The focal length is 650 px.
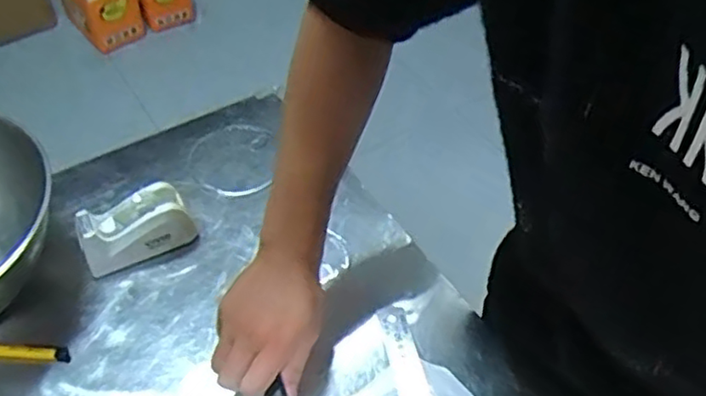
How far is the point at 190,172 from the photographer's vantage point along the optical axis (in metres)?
0.780

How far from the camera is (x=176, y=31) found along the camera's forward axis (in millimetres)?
2376

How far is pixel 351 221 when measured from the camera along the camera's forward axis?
0.779m

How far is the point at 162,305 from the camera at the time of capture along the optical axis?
66.8cm

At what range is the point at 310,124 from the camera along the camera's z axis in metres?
0.556

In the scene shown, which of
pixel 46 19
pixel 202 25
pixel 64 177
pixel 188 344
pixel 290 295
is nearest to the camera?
pixel 290 295

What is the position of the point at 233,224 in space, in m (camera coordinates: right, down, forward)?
(-0.133, 0.030, 0.729)

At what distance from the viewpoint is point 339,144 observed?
575 millimetres

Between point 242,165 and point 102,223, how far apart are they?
19.2 centimetres

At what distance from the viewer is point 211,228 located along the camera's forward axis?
72.6cm

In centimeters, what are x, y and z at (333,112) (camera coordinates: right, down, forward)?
(-1.7, -7.3, 56.0)

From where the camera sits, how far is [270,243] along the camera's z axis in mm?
579

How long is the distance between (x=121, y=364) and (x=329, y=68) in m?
0.343

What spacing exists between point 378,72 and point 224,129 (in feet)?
1.036

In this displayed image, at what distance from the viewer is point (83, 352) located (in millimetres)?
620

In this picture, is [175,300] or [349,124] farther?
[175,300]

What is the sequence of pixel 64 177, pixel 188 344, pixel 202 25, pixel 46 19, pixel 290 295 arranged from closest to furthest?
1. pixel 290 295
2. pixel 188 344
3. pixel 64 177
4. pixel 46 19
5. pixel 202 25

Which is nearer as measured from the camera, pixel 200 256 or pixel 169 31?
pixel 200 256

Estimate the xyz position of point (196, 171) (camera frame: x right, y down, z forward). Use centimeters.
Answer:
(-18.6, -3.2, 78.1)

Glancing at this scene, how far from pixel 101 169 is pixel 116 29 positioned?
1676 millimetres

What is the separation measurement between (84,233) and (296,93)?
26.9 centimetres

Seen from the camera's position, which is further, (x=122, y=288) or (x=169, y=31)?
(x=169, y=31)

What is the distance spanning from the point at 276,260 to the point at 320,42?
0.190 meters
